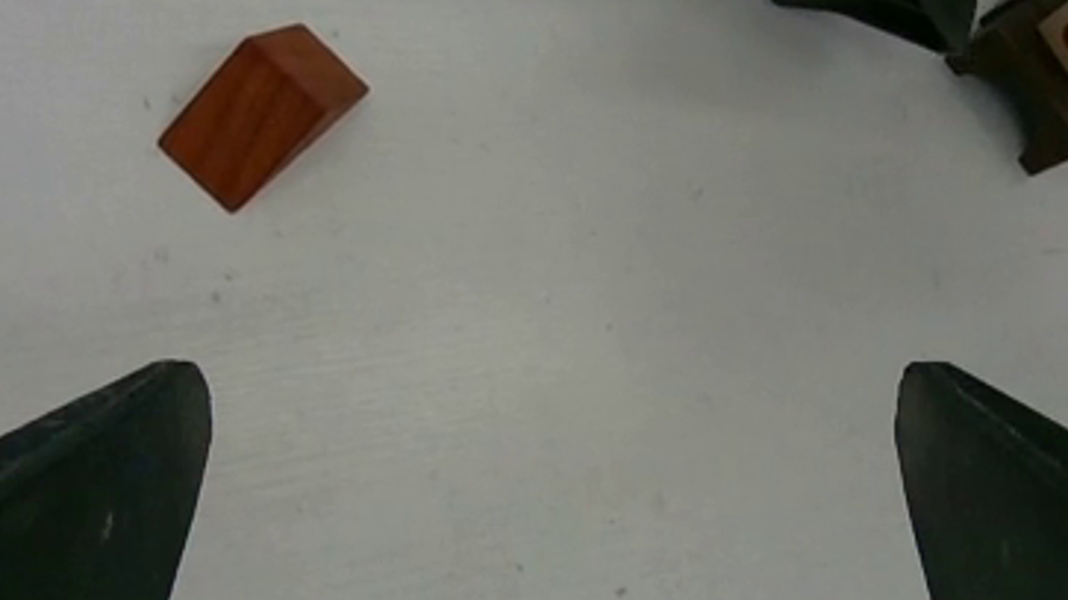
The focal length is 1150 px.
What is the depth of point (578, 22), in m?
0.40
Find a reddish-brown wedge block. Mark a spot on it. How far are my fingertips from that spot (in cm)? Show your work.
Where the fingertips would meet: at (541, 443), depth ≈ 14.8 cm
Reddish-brown wedge block: at (280, 89), depth ≈ 32.2 cm
Ahead = object depth - fingertip depth = 32.2 - 14.8 = 17.4 cm
Right of the fingertips ≈ -8.3 cm
Down from the fingertips ≈ -7.0 cm
Total distance = √(ahead² + right² + down²) = √(17.4² + (-8.3)² + (-7.0)²) = 20.5 cm
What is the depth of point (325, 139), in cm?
35.2
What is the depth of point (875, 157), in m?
0.44
